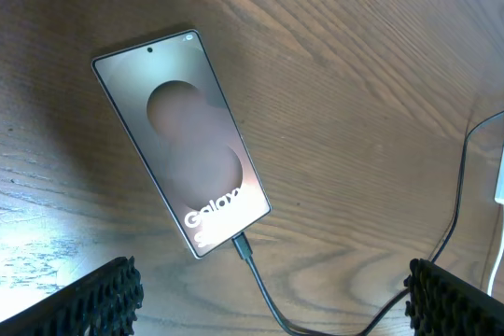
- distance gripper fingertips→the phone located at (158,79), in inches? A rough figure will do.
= 7
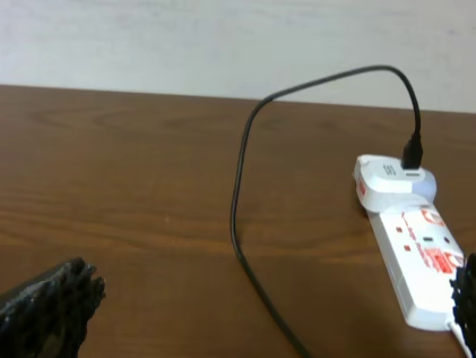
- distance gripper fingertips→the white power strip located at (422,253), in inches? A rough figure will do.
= 10
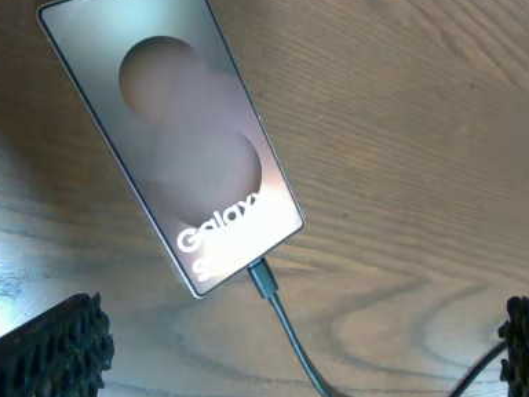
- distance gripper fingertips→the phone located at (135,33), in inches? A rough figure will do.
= 7
